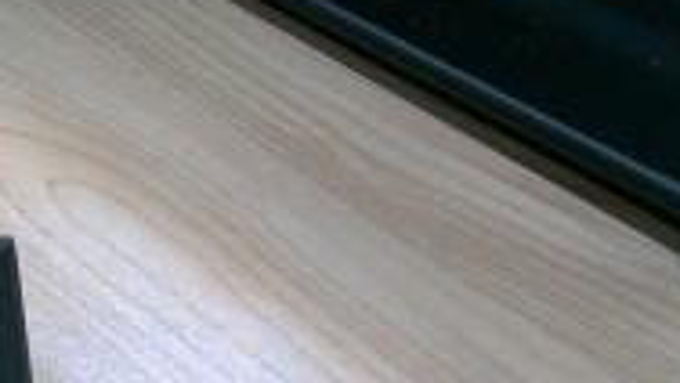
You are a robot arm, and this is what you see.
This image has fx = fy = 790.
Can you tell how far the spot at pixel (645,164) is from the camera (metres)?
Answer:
It's about 0.283 metres away.
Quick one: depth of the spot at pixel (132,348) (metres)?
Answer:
Depth: 0.198 metres.
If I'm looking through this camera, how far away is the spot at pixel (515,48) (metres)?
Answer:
0.323 metres.
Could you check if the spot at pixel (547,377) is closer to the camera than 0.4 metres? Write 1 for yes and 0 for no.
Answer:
1
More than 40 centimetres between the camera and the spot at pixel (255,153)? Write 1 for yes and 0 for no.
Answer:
0
